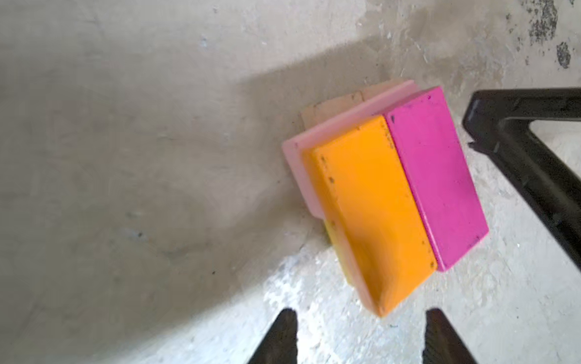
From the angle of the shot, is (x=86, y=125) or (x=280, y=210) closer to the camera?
(x=86, y=125)

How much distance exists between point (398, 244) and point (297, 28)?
0.316 feet

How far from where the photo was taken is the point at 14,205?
4.80 inches

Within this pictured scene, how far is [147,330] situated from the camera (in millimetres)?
134

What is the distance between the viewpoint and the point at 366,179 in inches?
4.26

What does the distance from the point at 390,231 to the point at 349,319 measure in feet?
0.204

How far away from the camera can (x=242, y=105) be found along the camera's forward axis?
140 mm

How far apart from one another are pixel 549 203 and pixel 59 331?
0.527 ft

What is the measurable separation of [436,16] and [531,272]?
164 millimetres

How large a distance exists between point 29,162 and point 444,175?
136 mm

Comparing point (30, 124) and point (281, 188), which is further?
point (281, 188)

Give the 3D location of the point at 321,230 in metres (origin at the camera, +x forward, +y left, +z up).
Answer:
(0.152, -0.015, -0.019)

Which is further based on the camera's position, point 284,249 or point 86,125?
point 284,249

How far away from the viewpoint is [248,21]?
0.457 ft

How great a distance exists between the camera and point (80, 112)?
0.125 meters

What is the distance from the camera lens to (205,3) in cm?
13.4

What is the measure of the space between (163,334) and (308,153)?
0.264 feet

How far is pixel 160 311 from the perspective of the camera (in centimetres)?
13.5

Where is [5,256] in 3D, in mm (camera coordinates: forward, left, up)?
(122, 81, -19)

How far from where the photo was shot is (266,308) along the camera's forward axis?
0.146 metres

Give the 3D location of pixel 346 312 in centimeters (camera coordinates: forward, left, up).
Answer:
(15.7, -2.7, -5.5)
